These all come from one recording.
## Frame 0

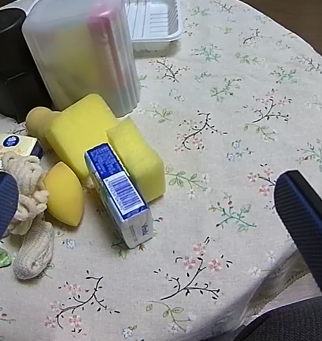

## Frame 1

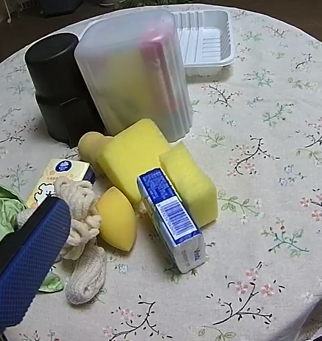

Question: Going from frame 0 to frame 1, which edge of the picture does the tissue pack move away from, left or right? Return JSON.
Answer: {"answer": "left"}

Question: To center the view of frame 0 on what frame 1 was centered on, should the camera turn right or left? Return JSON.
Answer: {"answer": "left"}

